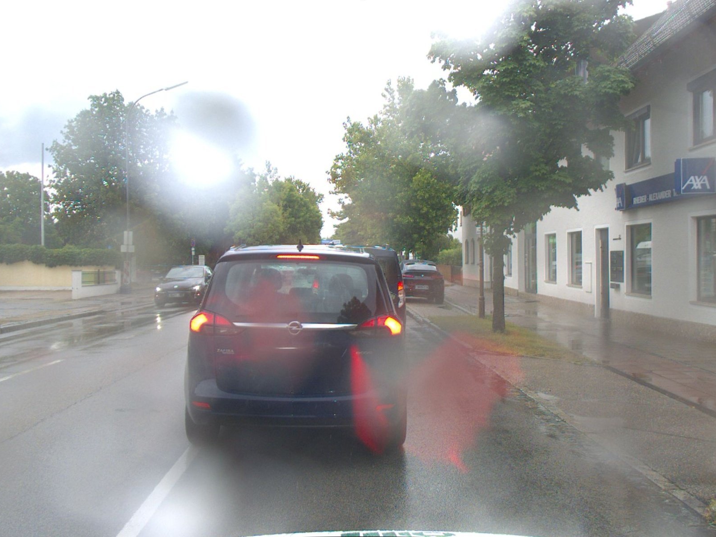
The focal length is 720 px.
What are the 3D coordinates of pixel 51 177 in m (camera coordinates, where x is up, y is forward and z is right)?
(5.05, 42.22, -17.92)

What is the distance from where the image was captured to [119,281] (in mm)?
35558

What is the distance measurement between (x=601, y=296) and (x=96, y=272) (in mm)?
22432

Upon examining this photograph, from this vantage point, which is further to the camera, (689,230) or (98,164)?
(98,164)

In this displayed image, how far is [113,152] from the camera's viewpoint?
41.0 metres

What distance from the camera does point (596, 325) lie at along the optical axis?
702 inches

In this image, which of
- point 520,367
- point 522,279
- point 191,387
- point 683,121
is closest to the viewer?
point 191,387

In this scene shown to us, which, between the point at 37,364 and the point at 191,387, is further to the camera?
the point at 37,364

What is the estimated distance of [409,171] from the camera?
4341 centimetres

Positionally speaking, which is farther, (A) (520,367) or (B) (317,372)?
(A) (520,367)

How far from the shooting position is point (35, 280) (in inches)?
1408

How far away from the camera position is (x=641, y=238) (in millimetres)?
17756

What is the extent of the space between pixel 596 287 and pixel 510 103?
7738 mm

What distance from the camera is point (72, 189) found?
4134cm

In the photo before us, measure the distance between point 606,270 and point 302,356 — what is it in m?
16.3

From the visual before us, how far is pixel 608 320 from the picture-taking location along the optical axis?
62.0 feet

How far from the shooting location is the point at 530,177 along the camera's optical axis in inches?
545

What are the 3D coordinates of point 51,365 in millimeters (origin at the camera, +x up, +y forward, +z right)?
(-1382, 10813, -4575)

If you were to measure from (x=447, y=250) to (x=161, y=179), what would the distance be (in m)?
26.9

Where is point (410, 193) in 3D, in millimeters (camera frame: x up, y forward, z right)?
(3833, 38936, 2845)

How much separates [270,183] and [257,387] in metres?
56.6

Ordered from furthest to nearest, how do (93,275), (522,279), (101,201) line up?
1. (101,201)
2. (93,275)
3. (522,279)

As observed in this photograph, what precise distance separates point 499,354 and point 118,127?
35254 millimetres
